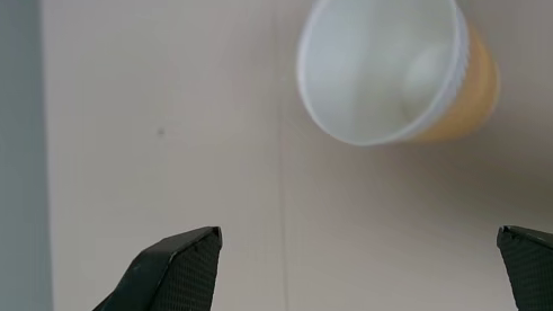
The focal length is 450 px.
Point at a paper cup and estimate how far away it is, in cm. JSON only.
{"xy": [395, 68], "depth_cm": 23.7}
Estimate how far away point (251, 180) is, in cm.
34.5
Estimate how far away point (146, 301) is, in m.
0.066
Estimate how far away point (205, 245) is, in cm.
9.2
